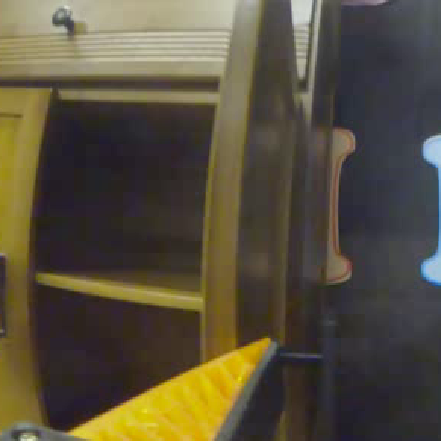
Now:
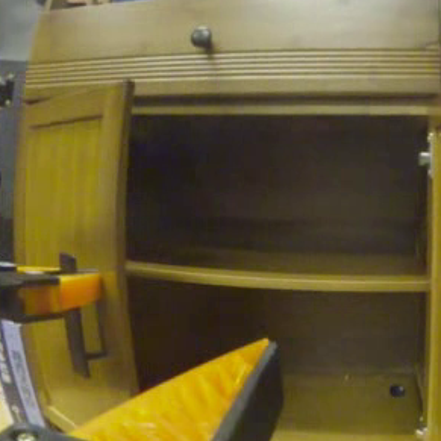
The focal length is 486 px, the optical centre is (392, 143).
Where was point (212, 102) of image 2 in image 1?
[77, 86]
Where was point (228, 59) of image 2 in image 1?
[89, 40]
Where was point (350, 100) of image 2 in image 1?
[205, 87]
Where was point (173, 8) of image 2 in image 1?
out of view
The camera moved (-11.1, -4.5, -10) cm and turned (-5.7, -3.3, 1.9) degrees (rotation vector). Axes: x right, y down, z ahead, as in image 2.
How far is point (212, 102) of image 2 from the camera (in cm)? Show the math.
Same point in image 1: (77, 86)
Lens distortion: too large to triangulate
Estimated depth ≈ 54.1 cm
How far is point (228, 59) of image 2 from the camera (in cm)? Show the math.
Same point in image 1: (89, 40)
Lens distortion: too large to triangulate
Estimated depth ≈ 54.0 cm
